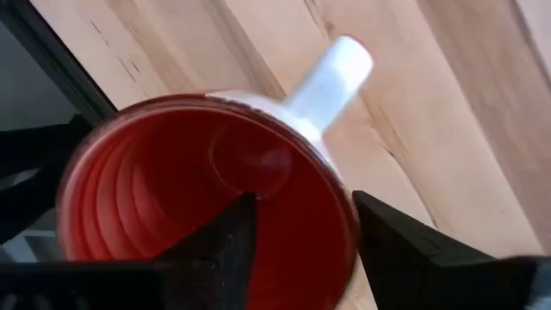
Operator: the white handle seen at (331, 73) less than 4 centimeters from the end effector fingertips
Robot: No.
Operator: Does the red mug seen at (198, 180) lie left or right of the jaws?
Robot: Left.
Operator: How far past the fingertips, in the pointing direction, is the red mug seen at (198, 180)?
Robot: About 3.4 centimeters.
